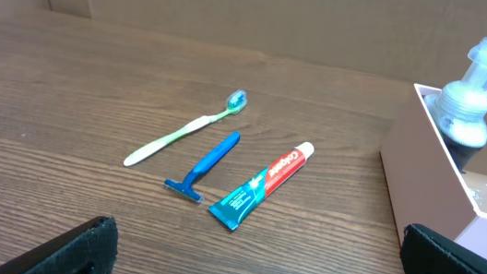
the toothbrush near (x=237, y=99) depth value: 41.7 centimeters
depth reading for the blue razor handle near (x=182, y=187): 29.3 centimeters
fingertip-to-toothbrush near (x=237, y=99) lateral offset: 2.9 centimeters to the left
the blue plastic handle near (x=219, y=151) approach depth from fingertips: 21.8 centimeters
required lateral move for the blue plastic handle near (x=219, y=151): left
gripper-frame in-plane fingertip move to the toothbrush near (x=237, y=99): 2.9 centimeters to the left / 7.4 centimeters down
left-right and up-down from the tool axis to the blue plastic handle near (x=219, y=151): 4.3 centimeters to the left / 9.7 centimeters down
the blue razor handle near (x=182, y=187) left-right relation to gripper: left
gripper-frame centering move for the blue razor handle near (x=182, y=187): 7.4 centimeters to the left / 10.8 centimeters down
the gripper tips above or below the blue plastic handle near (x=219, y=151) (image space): below
